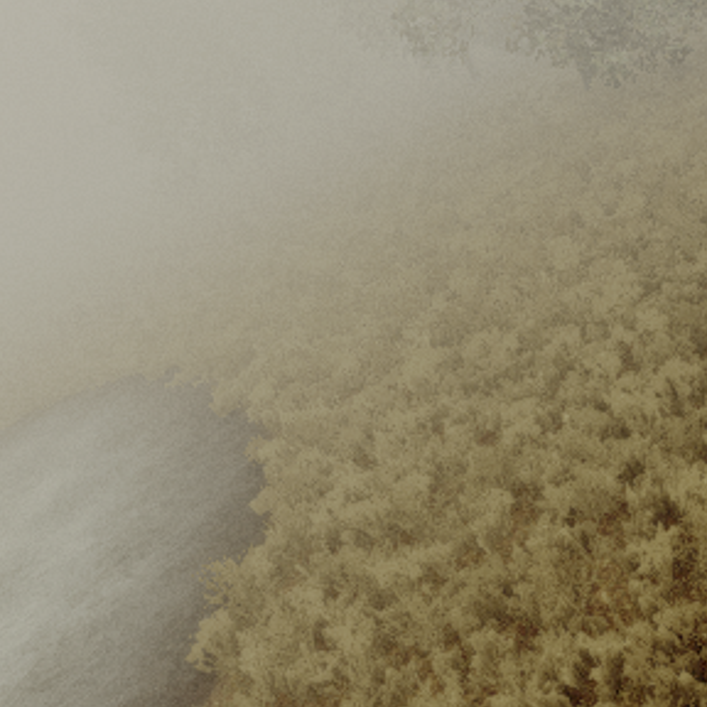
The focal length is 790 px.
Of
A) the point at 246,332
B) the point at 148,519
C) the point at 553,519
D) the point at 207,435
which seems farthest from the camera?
the point at 246,332

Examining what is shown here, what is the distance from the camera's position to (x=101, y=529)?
42.1ft

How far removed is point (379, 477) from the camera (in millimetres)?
9422

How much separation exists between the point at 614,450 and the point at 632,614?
1930 millimetres

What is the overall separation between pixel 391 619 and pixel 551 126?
17357 millimetres

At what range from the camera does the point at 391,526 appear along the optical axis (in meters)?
8.61

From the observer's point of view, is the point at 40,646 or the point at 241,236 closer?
the point at 40,646

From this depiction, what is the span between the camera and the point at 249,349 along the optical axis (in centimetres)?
1667

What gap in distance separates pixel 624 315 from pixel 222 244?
22.5 metres

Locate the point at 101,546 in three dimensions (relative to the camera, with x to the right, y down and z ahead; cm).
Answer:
(-366, 284, 1228)

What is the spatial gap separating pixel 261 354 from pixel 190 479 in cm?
341

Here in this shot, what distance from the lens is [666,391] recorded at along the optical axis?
26.5 feet

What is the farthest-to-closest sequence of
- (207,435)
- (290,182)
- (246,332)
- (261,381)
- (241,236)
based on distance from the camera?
1. (290,182)
2. (241,236)
3. (246,332)
4. (207,435)
5. (261,381)

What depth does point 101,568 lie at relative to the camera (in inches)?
457

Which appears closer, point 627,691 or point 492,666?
point 627,691

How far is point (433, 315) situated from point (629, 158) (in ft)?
21.8

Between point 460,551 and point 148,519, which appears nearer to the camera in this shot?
point 460,551

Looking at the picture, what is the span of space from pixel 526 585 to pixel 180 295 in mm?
19978

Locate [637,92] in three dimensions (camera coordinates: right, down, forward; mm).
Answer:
(8105, -7468, 21365)

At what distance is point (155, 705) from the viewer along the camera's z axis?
8.21m

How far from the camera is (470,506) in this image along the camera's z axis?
797 centimetres
